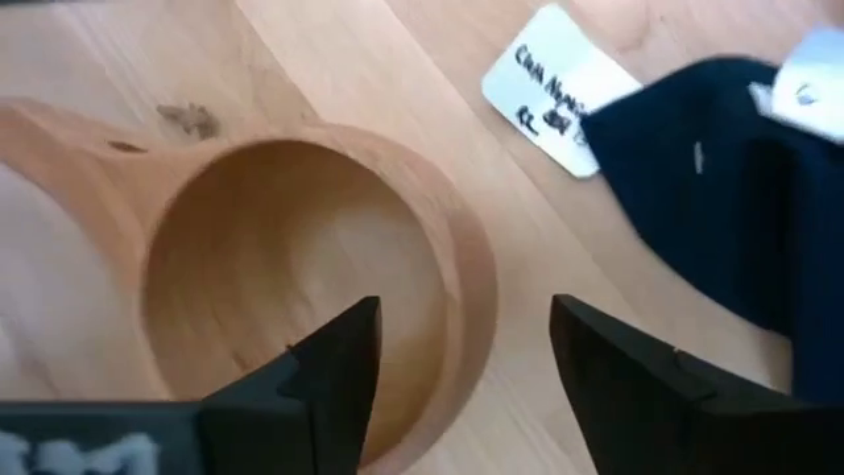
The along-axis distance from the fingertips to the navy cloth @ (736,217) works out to 0.013 m.
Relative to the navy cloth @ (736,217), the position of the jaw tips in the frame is lower.
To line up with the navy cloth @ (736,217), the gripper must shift right.
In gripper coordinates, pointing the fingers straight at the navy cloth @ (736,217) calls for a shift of 0.073 m right and 0.022 m up.
